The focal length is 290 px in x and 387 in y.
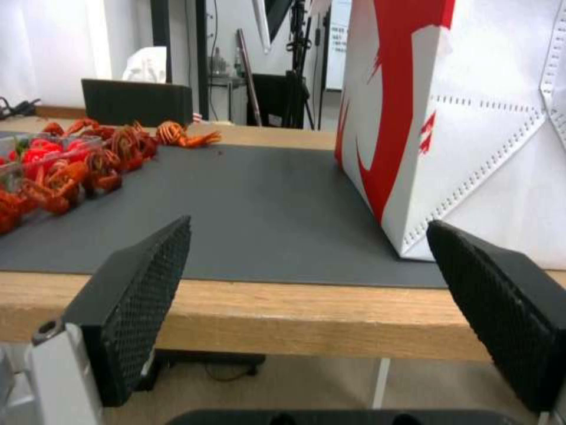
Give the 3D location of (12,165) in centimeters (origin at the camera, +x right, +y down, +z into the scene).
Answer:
(-25.1, -3.4, 26.0)

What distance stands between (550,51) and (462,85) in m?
0.060

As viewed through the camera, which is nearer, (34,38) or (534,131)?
(534,131)

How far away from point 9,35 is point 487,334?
1.094 metres

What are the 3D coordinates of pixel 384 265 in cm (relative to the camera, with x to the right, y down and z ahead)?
(7.6, 2.9, 22.0)

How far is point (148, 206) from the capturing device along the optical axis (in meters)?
0.302

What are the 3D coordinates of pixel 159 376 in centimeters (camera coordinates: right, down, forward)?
(-50.0, 48.0, 113.1)

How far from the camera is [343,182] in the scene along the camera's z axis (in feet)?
1.302

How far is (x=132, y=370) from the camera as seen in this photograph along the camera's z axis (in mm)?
75

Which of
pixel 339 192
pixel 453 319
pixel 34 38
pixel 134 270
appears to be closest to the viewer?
pixel 134 270

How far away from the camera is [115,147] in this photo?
40.0 cm

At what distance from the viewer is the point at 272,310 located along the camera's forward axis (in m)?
0.176

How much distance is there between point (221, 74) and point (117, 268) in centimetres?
196.9

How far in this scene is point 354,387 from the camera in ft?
3.767

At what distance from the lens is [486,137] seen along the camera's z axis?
204 mm

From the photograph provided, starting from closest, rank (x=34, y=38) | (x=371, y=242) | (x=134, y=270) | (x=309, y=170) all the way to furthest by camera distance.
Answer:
(x=134, y=270), (x=371, y=242), (x=309, y=170), (x=34, y=38)

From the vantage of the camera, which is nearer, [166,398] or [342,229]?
[342,229]

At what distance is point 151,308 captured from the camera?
86 millimetres

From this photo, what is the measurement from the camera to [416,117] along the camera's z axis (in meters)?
0.210

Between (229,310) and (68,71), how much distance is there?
0.836 metres

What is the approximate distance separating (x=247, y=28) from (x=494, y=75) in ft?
9.224

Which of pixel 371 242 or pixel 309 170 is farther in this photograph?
pixel 309 170

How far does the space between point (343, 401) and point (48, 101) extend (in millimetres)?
1192
